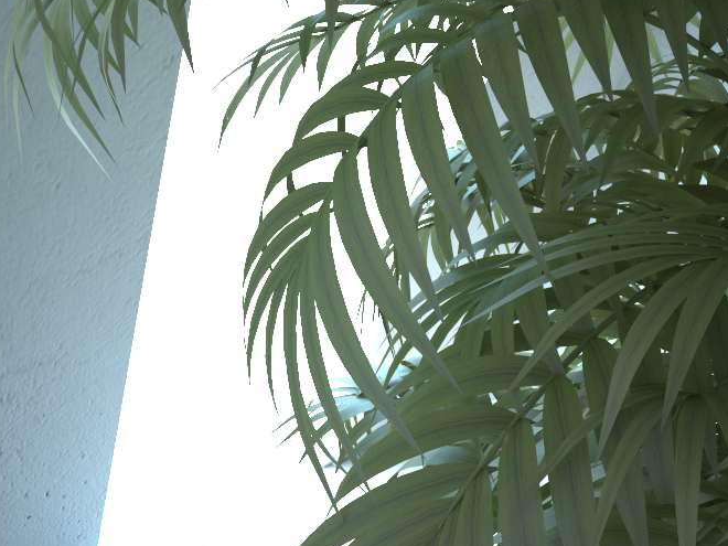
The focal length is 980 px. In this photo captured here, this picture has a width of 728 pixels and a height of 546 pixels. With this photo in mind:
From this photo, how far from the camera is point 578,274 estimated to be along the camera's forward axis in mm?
431

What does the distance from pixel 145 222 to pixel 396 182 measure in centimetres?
125

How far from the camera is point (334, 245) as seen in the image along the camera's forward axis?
237 cm

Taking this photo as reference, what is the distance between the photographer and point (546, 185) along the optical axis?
1.74 ft

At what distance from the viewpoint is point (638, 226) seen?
396 millimetres

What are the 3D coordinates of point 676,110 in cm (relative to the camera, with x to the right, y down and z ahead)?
(16, -8, 51)

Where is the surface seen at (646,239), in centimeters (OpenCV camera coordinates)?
(11, -1, 38)

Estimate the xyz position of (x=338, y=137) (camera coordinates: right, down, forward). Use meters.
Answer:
(-0.01, -0.06, 0.42)

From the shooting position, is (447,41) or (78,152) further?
(78,152)

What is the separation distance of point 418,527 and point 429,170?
139mm

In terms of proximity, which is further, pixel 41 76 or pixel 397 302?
pixel 41 76

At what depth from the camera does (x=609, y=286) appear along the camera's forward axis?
354 millimetres

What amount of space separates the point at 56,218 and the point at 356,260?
1.16m

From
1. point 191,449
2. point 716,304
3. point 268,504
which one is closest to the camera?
point 716,304

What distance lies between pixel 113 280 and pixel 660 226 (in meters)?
1.33

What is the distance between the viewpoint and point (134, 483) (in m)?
2.64

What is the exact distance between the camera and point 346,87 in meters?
0.43

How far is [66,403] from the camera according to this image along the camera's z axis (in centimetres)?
178

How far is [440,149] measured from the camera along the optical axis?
36 centimetres

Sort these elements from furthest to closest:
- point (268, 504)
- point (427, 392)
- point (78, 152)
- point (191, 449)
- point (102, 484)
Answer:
point (191, 449) → point (268, 504) → point (102, 484) → point (78, 152) → point (427, 392)

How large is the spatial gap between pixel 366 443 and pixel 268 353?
13.0 inches

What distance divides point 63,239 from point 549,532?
1.22 meters
